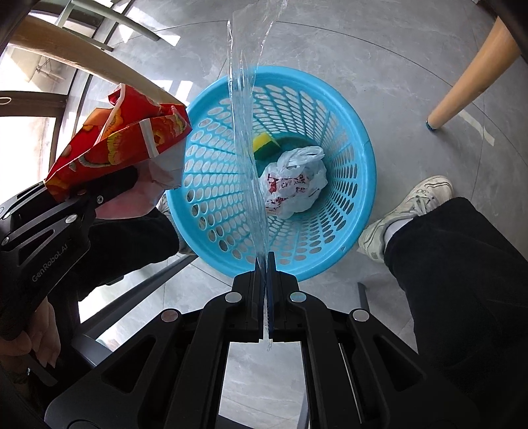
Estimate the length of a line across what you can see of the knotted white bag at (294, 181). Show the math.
Physical size ≈ 12.6 cm
Edge pixels: (286, 150), (303, 211)
Size in the image = √((303 - 286)² + (211 - 150)²) = 63 px
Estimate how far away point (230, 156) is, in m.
0.38
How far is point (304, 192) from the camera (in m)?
0.38
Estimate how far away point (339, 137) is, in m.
0.25
